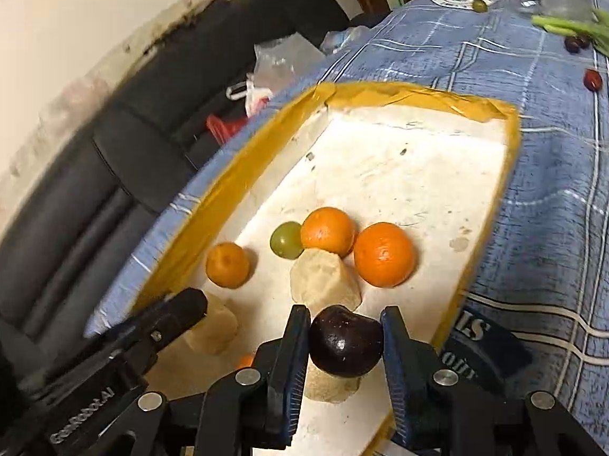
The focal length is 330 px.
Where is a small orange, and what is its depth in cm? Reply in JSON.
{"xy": [386, 256], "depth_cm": 17.0}
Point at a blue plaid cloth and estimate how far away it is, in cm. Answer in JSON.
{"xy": [595, 277], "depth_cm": 13.2}
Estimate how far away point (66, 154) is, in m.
0.714
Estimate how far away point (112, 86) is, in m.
0.822
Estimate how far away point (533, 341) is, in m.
0.128
